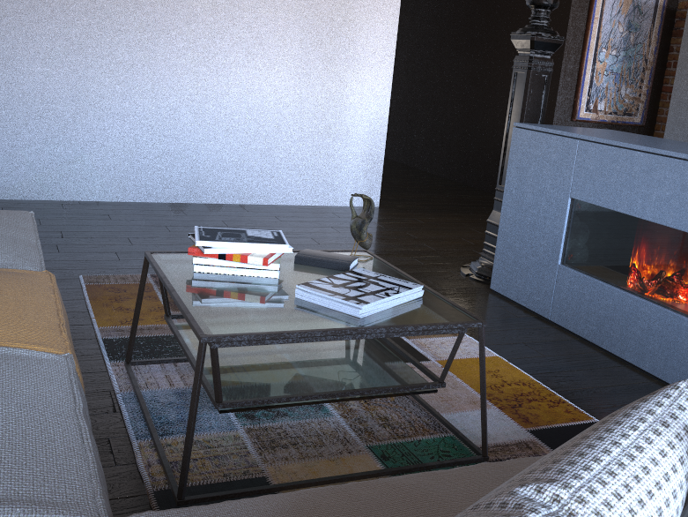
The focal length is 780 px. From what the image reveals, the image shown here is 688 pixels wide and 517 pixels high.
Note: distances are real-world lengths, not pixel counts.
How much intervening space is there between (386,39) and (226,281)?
12.6ft

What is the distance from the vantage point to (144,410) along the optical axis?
2206 mm

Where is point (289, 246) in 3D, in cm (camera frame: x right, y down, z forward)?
(-16, -4, 232)

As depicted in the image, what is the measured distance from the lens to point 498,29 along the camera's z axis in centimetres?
705

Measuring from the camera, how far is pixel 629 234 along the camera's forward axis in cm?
303

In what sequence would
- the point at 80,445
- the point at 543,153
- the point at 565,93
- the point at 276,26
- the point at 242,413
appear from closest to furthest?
the point at 80,445
the point at 242,413
the point at 543,153
the point at 276,26
the point at 565,93

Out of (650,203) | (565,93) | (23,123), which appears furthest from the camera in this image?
(565,93)

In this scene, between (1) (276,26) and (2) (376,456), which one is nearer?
(2) (376,456)

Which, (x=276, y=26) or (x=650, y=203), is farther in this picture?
(x=276, y=26)

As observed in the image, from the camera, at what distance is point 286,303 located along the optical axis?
2.05 m

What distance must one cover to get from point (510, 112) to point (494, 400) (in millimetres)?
1944

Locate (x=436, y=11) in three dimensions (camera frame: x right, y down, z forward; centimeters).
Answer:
(96, -256, 807)

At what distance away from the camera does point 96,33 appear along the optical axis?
15.9 ft

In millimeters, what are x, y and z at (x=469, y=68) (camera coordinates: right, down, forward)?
(1211, -1837, 7504)

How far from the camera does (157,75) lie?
5.06m

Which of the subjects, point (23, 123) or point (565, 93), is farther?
point (565, 93)

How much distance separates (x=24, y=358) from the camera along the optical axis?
1.62m

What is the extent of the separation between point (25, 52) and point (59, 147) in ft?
1.95

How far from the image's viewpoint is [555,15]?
631cm

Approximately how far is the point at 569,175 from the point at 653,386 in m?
0.98

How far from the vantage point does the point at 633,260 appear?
301 centimetres

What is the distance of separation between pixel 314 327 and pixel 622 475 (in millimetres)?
1265

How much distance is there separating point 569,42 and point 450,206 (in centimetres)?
163
